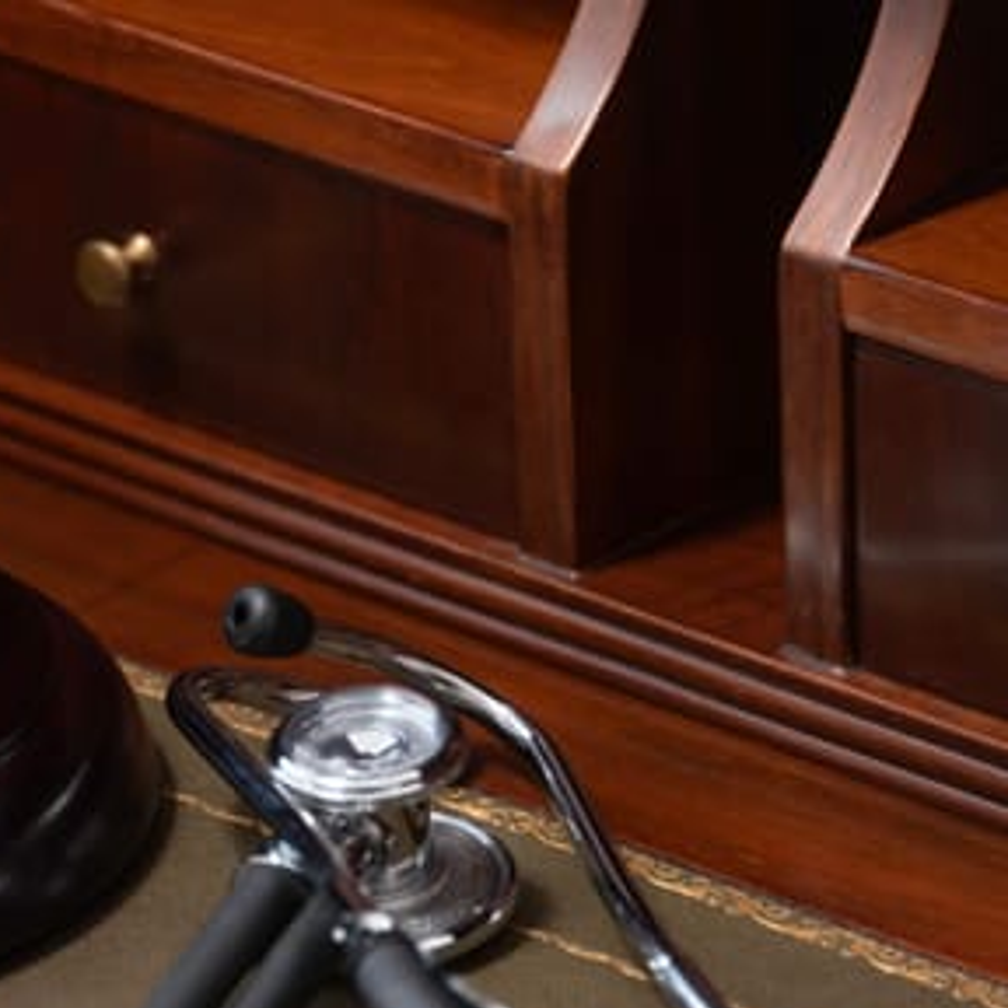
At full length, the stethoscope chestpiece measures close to 2 inches.
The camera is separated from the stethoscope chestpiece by 40 inches.
